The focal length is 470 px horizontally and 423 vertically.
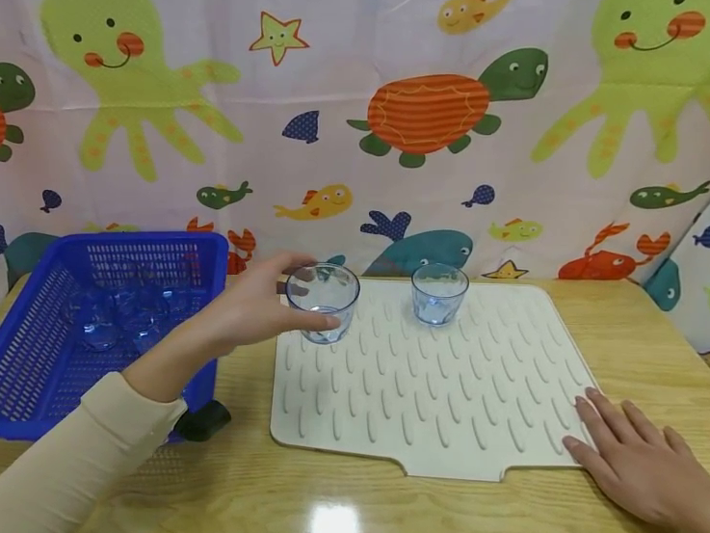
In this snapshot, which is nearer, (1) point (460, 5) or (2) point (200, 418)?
(2) point (200, 418)

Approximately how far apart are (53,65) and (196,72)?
173 millimetres

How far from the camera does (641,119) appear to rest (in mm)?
626

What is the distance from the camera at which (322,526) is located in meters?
0.476

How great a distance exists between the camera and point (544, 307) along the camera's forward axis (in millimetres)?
750

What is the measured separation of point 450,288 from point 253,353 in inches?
11.54

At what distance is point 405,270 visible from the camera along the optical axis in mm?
775

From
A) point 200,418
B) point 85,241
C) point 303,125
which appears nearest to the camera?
point 200,418

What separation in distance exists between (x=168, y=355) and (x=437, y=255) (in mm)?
512

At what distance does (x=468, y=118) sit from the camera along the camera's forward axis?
61.1cm

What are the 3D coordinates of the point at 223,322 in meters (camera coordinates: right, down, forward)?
(-0.106, 0.051, 0.369)

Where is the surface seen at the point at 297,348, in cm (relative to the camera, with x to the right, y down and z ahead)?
(-7.9, 12.5, 64.0)

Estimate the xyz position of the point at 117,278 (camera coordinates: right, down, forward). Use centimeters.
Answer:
(-35.2, 2.1, 64.8)

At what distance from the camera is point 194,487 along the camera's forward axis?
19.32 inches

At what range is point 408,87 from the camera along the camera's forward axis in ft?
1.856

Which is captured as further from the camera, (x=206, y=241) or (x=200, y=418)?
(x=206, y=241)

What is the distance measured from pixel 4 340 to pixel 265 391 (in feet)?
1.066

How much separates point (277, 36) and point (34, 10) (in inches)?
10.65

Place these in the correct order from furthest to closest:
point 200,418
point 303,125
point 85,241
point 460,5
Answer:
point 85,241 → point 303,125 → point 460,5 → point 200,418

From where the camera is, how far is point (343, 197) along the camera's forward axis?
67.4cm

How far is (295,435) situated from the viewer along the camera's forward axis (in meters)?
0.548

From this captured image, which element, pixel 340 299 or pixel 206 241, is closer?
pixel 340 299

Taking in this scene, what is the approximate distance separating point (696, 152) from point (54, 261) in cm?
84.7
